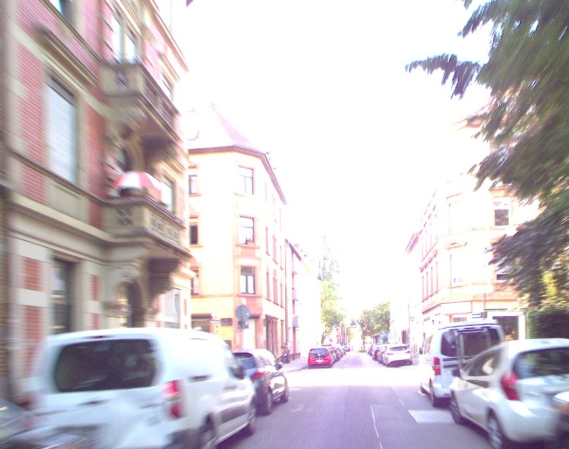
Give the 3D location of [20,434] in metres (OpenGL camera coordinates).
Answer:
(-1.72, -1.37, -3.38)

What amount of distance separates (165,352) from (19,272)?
19.2 ft

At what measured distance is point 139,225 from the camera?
13.7 metres

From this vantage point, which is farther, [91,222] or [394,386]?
[394,386]

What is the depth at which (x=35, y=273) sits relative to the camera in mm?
10705

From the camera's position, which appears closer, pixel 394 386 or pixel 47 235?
pixel 47 235

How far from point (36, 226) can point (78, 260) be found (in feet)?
5.51

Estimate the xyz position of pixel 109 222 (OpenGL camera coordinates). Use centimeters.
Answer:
(-422, -6, -1348)

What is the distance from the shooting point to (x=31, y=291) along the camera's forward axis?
413 inches

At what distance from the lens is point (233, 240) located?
3433 cm

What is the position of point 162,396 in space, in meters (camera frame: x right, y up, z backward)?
(-1.31, -1.82, -5.45)

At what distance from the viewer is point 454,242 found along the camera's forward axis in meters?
31.7

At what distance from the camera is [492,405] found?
622cm

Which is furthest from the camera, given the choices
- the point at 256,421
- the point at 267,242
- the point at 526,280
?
the point at 267,242

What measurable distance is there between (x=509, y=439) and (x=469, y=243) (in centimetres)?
2615

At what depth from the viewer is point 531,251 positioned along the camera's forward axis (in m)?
11.4

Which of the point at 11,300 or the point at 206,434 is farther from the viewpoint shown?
the point at 11,300

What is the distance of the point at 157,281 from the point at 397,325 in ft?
187

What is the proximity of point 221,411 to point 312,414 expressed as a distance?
4.29 m

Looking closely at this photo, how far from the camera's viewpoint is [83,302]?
40.5 ft

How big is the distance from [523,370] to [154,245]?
10.1 m

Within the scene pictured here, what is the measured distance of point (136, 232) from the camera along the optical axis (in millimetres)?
13397

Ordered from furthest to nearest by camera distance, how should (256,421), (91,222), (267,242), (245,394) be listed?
1. (267,242)
2. (91,222)
3. (256,421)
4. (245,394)
